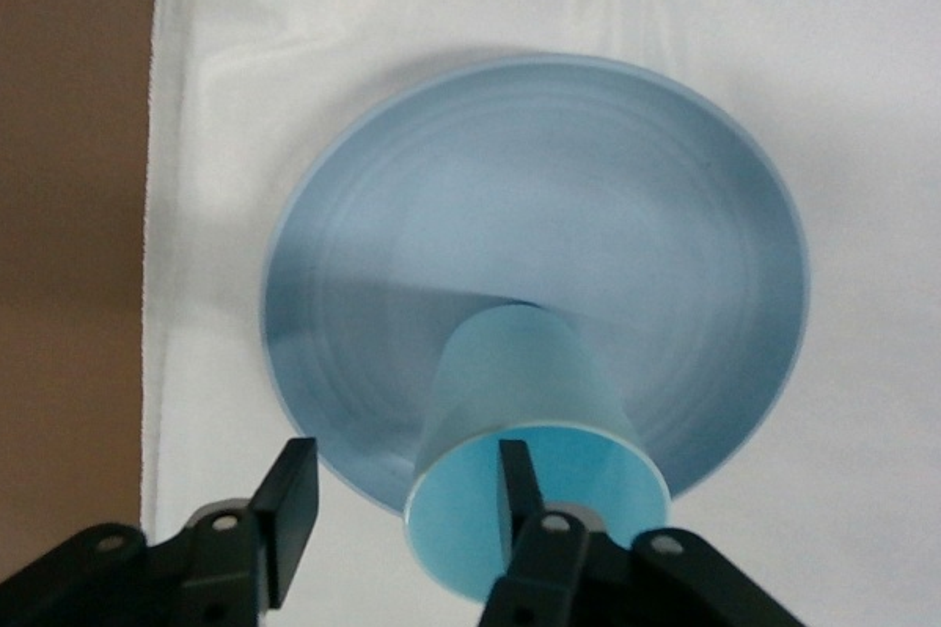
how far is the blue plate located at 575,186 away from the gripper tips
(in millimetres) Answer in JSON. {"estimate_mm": 121}
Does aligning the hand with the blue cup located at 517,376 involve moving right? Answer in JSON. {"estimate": true}
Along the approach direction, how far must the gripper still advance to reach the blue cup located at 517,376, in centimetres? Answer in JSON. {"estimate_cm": 2.2}
